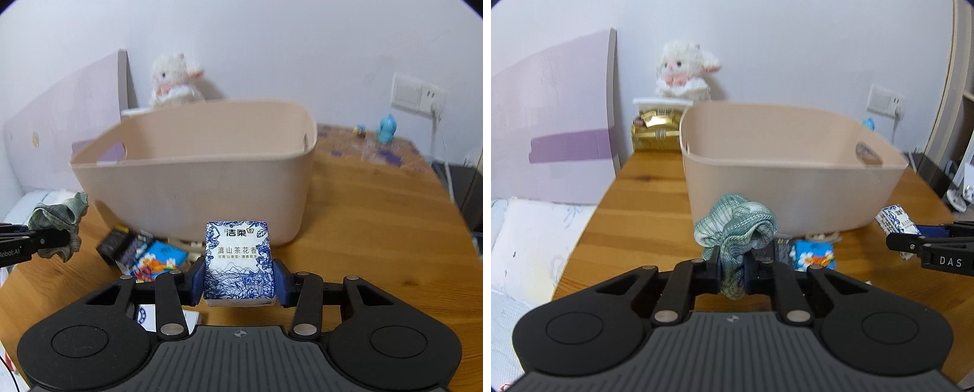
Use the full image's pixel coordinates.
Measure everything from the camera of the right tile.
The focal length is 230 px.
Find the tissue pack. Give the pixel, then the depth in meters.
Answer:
(895, 222), 0.201 meters

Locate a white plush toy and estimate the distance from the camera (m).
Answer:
[684, 73], 0.462 m

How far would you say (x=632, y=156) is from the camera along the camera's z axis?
1.430 ft

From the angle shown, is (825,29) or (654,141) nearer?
(654,141)

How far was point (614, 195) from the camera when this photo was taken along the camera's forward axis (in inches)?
13.21

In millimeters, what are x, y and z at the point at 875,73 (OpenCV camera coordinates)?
(462, -407, 542)

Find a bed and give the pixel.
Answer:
(521, 241)

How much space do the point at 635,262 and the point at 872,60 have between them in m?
0.808

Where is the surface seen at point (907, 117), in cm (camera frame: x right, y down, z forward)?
(66.5, -30.6, 62.9)

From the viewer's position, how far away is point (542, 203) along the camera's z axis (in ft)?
2.093

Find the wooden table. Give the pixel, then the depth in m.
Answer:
(635, 193), 0.343 m

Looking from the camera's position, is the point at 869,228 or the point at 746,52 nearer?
the point at 869,228

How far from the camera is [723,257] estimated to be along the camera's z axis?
0.407 ft

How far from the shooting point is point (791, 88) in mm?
597

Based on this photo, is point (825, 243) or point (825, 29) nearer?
point (825, 243)

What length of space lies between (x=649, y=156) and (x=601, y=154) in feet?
0.845

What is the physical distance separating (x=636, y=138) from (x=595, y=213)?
7.75 inches

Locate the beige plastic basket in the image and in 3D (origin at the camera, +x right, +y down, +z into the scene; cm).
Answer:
(793, 169), at (5.4, -2.6, 19.7)

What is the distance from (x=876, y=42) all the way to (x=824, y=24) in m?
0.194

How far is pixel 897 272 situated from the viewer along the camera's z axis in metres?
0.243

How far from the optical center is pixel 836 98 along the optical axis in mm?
608

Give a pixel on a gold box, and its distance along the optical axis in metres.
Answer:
(655, 129), 0.429 metres

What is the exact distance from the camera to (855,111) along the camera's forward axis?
2.072ft
